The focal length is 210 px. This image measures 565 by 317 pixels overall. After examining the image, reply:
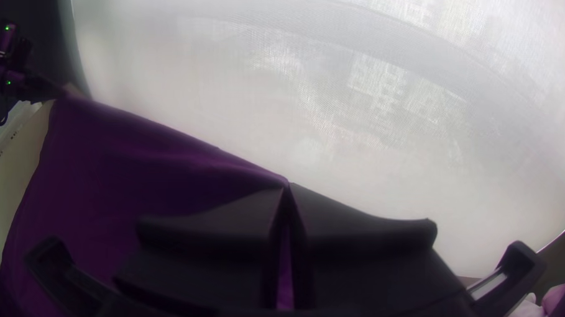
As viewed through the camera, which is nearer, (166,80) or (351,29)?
(351,29)

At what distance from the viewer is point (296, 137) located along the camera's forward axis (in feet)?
1.038

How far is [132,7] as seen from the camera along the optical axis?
1.150 feet

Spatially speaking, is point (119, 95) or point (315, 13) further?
point (119, 95)

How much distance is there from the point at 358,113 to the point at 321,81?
0.072 m

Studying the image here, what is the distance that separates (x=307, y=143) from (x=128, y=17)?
1.889 ft

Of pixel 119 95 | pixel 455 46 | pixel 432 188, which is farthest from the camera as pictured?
pixel 119 95

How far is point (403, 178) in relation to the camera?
11.04 inches

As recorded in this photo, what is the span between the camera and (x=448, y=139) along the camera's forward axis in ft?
0.818

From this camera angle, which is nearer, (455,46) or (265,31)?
(455,46)

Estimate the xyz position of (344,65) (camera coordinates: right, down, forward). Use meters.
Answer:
(0.087, -0.130, 0.271)

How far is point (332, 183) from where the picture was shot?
10.60 inches

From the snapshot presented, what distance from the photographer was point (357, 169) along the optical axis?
0.942 ft

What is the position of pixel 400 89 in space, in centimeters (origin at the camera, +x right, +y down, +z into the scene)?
(16.5, -9.3, 25.3)

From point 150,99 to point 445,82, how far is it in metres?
0.594

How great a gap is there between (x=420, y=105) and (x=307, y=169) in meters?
0.186

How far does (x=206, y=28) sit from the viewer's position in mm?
319

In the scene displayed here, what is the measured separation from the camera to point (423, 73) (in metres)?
0.230

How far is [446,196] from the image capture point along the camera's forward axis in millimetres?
262

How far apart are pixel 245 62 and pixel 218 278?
34.3 cm

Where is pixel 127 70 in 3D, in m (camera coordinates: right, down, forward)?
(-0.436, -0.228, 0.441)

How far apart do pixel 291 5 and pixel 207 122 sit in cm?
25.4

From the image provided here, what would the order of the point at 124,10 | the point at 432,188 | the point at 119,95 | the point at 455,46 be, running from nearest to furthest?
the point at 455,46
the point at 432,188
the point at 124,10
the point at 119,95
